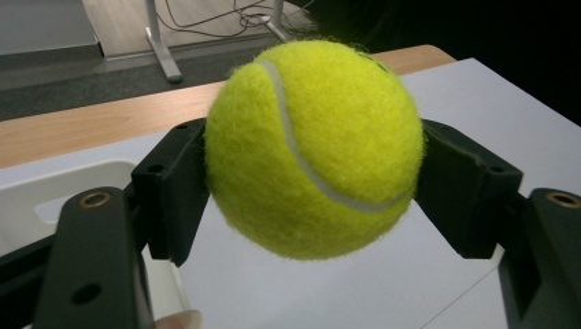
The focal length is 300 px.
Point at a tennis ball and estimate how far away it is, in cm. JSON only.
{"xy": [313, 136], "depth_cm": 7.3}
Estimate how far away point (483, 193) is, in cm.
7.7
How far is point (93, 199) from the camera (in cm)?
7.4
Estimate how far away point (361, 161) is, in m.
0.074
